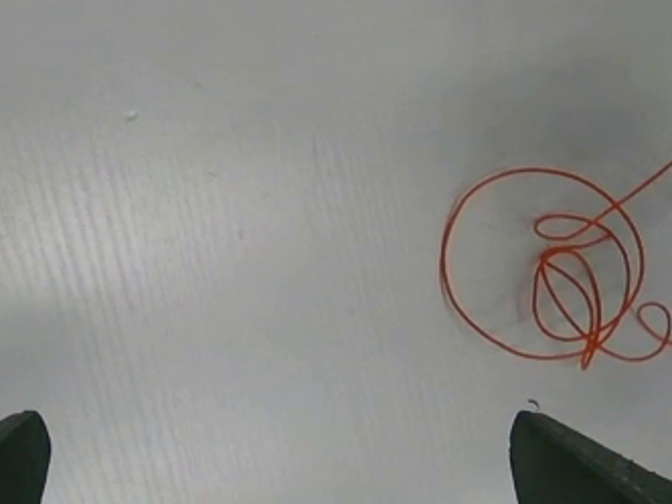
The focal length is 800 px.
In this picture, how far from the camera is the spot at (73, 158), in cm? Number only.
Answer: 27.5
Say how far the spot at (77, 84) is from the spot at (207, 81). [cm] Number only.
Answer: 4.9
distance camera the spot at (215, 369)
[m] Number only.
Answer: 0.305
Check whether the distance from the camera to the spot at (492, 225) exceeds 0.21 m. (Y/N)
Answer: Y.
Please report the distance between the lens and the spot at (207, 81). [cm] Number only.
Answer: 30.2
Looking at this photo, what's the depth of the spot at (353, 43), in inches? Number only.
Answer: 13.3
